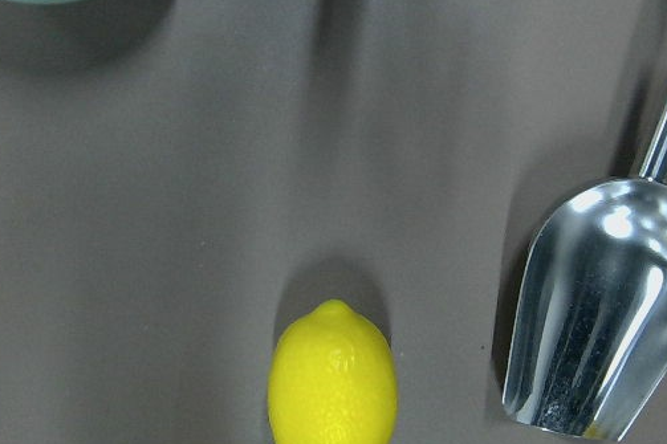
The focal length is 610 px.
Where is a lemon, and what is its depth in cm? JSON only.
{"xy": [333, 379], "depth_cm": 27.8}
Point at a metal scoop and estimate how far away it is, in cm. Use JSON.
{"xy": [622, 265], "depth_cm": 32.0}
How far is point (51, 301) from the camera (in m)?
0.33
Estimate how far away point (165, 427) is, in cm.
33.3
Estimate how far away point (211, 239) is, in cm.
33.6
